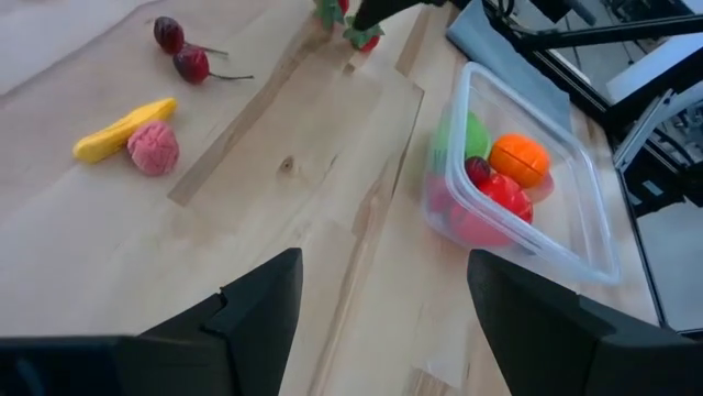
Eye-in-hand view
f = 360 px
In gripper coordinates, the offset from the fingertips to the strawberry at column 365, row 39 is 0.0 cm to the left, 8.7 cm up and 29.3 cm forward.
Along its own axes, the gripper should go toward the dark red berry at column 169, row 36 by 13.5 cm to the left and 7.9 cm up.
Projected onto the approach axis, the distance from the fingertips to the dark red berry at column 169, row 36 comes to 16.4 cm.
